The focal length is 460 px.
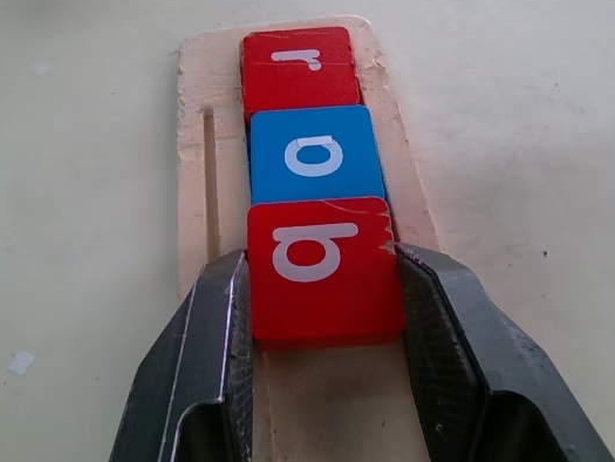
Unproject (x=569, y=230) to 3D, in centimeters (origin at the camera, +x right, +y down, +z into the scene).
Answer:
(6.2, 0.0, 11.2)

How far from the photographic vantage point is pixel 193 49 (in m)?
0.14

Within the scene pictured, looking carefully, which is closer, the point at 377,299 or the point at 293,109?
the point at 377,299

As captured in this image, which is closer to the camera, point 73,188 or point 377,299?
point 377,299

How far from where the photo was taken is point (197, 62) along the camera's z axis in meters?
0.14

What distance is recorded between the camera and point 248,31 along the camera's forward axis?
144 mm

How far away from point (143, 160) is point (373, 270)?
0.228 feet

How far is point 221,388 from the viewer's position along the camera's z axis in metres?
0.06

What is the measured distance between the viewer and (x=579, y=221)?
0.373 ft

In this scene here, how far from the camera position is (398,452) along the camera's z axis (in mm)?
86

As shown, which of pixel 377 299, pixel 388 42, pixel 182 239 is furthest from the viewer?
pixel 388 42

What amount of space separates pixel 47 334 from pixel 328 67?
0.10m

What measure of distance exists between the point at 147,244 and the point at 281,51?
6.7cm

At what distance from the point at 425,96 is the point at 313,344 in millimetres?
84

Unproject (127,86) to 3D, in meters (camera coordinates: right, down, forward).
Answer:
(-0.054, -0.044, 0.136)

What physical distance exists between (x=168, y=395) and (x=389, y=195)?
2.94 inches

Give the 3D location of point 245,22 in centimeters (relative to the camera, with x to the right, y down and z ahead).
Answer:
(-2.1, -6.9, 15.2)

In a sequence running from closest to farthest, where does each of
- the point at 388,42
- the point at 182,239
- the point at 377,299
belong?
the point at 377,299 < the point at 182,239 < the point at 388,42

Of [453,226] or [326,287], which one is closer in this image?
[326,287]

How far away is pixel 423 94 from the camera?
0.448 ft

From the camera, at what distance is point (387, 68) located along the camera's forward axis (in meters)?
0.14

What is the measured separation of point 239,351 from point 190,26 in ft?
0.39

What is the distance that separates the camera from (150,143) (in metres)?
0.12
